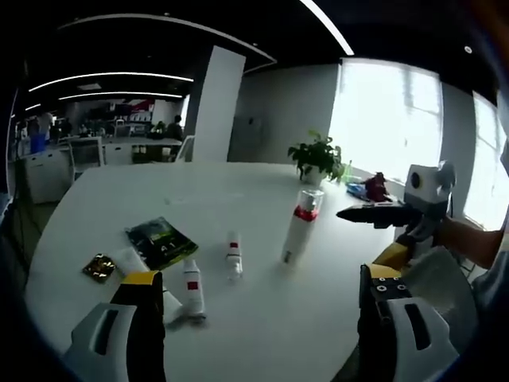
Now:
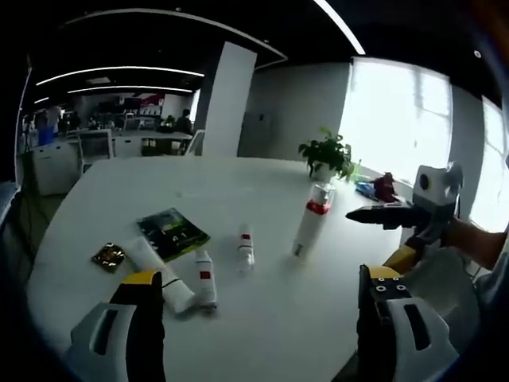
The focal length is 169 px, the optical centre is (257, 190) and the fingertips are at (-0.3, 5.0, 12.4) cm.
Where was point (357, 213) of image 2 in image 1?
[347, 212]
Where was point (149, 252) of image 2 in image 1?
[137, 263]
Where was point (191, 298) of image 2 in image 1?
[179, 308]
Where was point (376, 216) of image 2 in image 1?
[367, 215]
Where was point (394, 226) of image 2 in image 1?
[385, 225]
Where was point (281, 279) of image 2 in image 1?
[271, 286]
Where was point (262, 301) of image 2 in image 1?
[252, 309]
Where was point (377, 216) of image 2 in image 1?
[367, 215]
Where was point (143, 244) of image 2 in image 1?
[132, 255]
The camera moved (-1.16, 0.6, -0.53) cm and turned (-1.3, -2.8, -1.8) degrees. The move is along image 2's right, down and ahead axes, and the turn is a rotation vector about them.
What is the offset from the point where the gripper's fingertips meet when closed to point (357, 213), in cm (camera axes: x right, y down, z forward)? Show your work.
Match in image 1: (347, 212)
Lens distortion: too large to triangulate
Estimated depth ~ 22.5 cm
Right of the camera ~ 15.3 cm
Down from the camera ~ 3.6 cm
From the fingertips = (right, down, depth) - fingertips = (15.3, 3.6, 22.5) - (-0.3, 5.0, 12.4) = (15.6, -1.4, 10.1) cm
Between the fingers? no
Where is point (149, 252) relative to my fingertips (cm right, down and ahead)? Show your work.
Match in image 1: (137, 263)
Lens distortion: too large to triangulate
Estimated depth ~ 23.4 cm
Right of the camera ~ -19.0 cm
Down from the camera ~ 10.8 cm
From the fingertips = (right, down, depth) - fingertips = (-19.0, 10.8, 23.4) - (-0.3, 5.0, 12.4) = (-18.7, 5.8, 11.0) cm
Between the fingers? no
